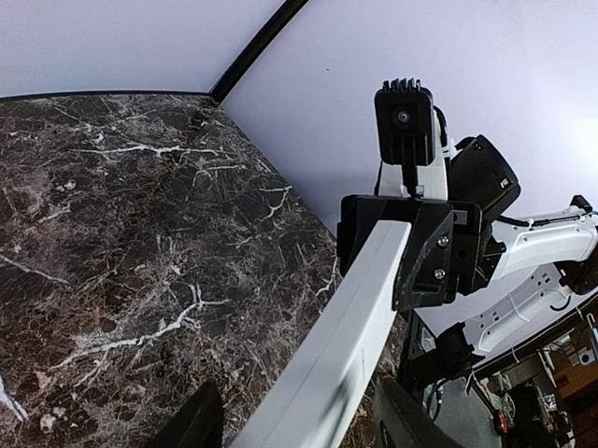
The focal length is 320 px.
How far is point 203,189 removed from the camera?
0.483 m

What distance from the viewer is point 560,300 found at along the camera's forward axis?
35.1 centimetres

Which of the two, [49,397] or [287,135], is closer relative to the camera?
[49,397]

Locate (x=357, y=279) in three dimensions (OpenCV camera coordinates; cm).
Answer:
(2.7, 2.2, 12.8)

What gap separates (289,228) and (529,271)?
57.6 centimetres

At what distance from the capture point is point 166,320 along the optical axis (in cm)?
30.8

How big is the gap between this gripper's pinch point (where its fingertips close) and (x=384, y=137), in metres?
0.159

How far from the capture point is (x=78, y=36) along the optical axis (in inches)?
13.37

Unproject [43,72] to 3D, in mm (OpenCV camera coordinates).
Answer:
(-366, -226, 337)

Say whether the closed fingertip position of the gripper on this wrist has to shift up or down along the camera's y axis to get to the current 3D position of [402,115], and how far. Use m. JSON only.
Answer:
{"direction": "up", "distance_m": 0.121}

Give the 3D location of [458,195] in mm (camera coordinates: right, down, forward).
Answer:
(143, -26, 249)

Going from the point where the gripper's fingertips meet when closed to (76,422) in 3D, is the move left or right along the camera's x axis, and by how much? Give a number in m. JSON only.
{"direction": "left", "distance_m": 0.175}

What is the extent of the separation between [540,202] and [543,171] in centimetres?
6.8

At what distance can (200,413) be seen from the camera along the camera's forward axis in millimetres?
71

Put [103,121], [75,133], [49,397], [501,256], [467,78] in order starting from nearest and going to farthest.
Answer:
[49,397], [501,256], [75,133], [103,121], [467,78]

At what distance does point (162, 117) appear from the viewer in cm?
51.9

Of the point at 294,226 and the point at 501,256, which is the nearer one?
the point at 501,256

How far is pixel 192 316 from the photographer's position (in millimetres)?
333

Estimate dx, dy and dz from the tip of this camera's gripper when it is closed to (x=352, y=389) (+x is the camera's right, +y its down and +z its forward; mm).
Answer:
(19, 2, 6)

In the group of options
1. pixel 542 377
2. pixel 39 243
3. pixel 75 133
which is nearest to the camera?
pixel 39 243

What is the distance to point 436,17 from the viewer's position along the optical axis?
53.7 centimetres

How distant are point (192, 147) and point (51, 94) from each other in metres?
0.260

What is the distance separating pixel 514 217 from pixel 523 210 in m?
0.027

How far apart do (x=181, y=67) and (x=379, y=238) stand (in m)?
0.619

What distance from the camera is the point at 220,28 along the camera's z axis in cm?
57.3

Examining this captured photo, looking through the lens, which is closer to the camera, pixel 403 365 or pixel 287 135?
pixel 403 365

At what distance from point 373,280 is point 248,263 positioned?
34.1 cm
